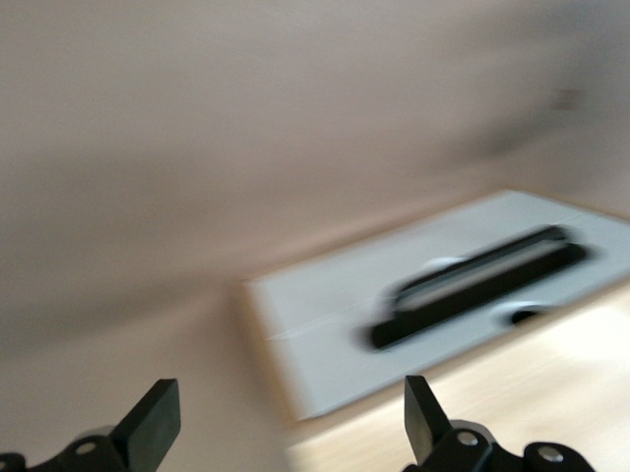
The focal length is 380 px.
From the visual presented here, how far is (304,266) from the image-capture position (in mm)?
398

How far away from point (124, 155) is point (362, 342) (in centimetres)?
24.2

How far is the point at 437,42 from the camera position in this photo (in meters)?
0.37

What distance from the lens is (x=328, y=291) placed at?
0.35m

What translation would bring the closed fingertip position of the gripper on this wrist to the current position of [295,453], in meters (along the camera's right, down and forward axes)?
(-0.002, 0.056, 0.045)

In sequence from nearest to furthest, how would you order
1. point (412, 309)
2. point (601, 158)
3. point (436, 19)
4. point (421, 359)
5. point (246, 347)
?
point (421, 359) → point (412, 309) → point (436, 19) → point (246, 347) → point (601, 158)

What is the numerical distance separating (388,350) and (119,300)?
0.25 meters

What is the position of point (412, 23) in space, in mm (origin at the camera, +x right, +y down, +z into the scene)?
(89, -203, 354)

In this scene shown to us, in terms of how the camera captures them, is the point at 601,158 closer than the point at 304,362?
No

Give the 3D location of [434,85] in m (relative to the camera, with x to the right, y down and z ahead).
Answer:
(0.118, -0.157, 0.383)

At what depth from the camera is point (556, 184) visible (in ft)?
1.61

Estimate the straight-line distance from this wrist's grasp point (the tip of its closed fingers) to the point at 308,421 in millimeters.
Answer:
70

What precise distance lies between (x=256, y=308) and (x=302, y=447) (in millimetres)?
153

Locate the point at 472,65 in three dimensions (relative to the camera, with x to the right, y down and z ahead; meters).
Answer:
(0.159, -0.180, 0.390)

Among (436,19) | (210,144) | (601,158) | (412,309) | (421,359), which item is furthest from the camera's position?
(601,158)

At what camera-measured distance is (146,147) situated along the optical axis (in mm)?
316

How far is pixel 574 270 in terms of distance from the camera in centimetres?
29.8

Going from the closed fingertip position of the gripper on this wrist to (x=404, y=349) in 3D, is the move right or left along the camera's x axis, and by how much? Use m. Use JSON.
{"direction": "right", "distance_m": 0.069}

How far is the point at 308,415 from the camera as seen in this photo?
0.22 m

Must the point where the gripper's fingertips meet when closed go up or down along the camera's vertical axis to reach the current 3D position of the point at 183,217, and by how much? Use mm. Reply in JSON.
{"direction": "up", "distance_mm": 83}

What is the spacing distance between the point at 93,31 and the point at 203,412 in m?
0.38

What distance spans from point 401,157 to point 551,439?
11.15 inches

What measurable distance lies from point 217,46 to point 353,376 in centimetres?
27.4

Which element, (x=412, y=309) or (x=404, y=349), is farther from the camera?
(x=412, y=309)

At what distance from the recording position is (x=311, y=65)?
33.7 centimetres

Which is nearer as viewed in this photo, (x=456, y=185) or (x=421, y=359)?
(x=421, y=359)

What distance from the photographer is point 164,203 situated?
336 millimetres
